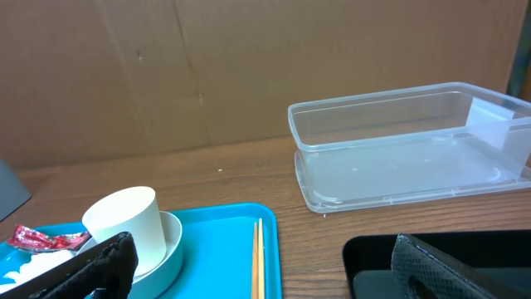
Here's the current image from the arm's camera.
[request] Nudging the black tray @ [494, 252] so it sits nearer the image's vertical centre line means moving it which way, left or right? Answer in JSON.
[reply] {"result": "left"}
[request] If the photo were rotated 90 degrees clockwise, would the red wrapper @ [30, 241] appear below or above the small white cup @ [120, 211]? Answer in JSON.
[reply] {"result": "above"}
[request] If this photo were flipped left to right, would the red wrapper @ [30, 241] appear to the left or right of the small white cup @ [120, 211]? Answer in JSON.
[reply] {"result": "right"}
